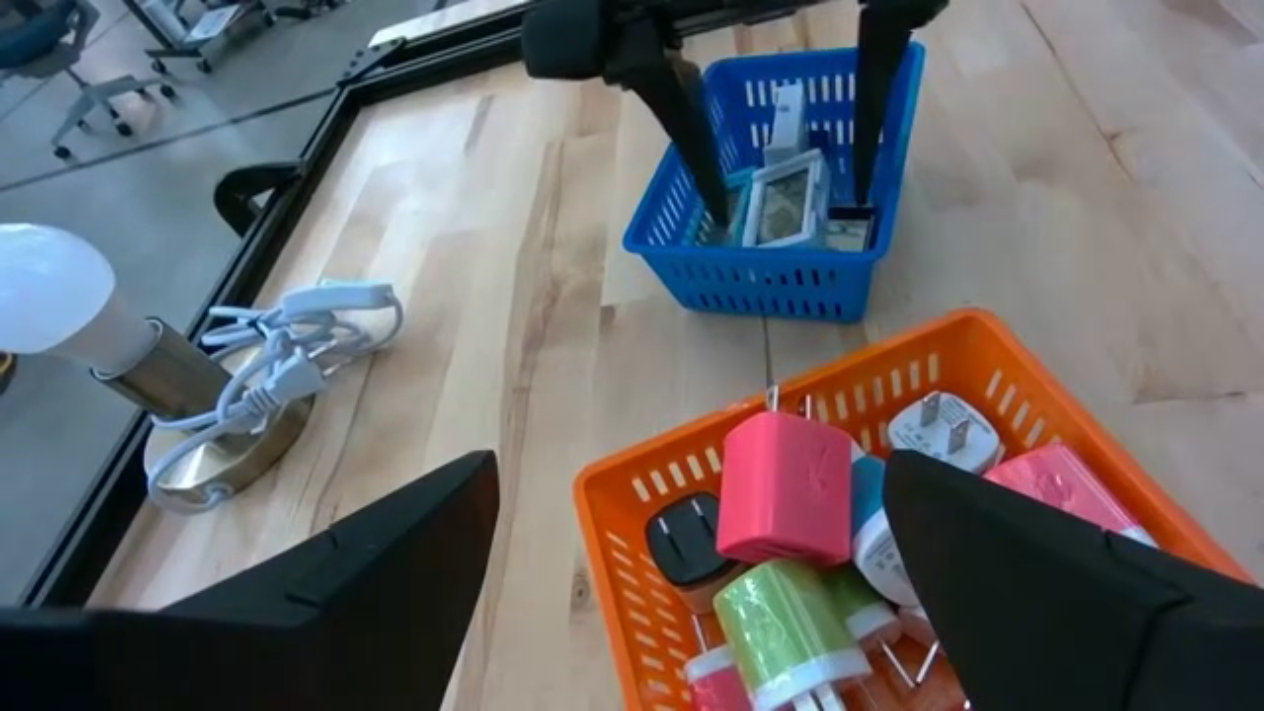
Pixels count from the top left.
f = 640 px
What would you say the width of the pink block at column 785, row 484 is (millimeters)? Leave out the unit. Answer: 38
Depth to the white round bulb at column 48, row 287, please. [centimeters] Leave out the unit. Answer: 27.3
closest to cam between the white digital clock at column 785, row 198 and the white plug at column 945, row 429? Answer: white plug
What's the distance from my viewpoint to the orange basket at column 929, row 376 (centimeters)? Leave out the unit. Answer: 22.5
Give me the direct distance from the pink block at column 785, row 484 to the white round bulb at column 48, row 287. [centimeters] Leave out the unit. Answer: 31.7
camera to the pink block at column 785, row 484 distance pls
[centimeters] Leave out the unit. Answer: 18.0
